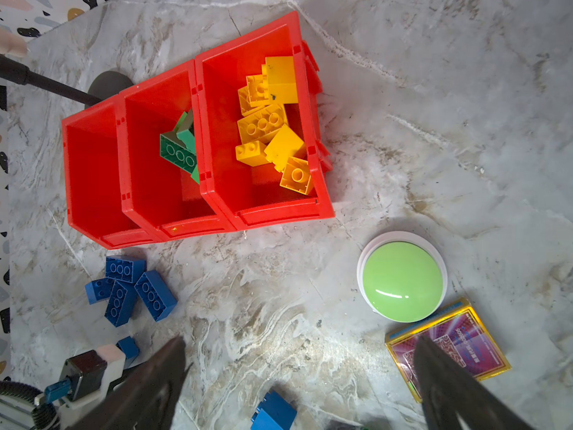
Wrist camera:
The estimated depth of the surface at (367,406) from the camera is 0.264 metres.
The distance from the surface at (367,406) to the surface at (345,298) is 0.113 metres.
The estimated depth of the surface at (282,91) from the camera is 0.261 metres.
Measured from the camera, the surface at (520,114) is 0.210 metres away.
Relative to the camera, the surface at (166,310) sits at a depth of 0.359 metres.
